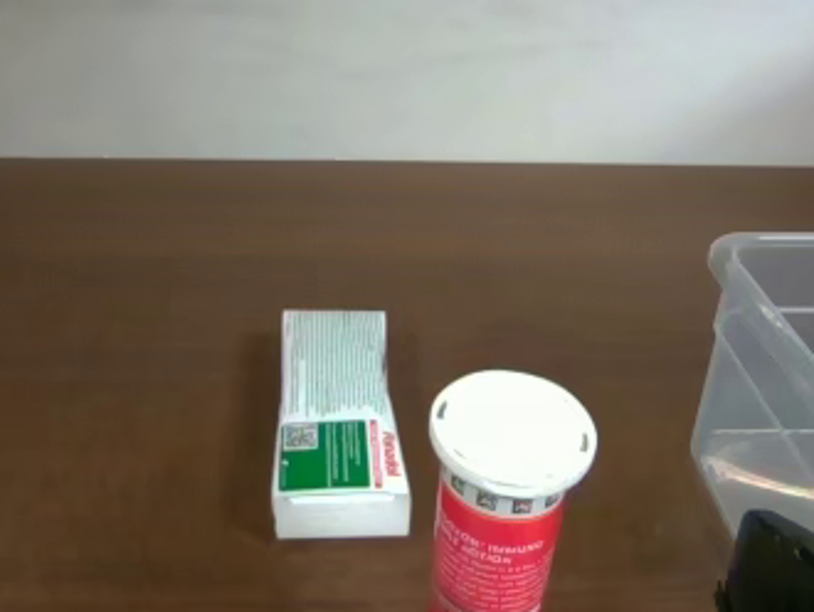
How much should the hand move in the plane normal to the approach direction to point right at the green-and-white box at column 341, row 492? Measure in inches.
It's 0.1 inches left and 5.1 inches down.

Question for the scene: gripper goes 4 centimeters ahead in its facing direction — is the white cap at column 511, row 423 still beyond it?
yes

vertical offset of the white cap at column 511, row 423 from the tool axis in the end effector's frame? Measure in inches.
The gripper should go 1.1 inches down.

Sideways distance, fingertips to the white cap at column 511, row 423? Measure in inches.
It's 1.4 inches right.

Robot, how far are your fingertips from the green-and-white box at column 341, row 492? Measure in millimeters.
Roughly 204 millimeters.

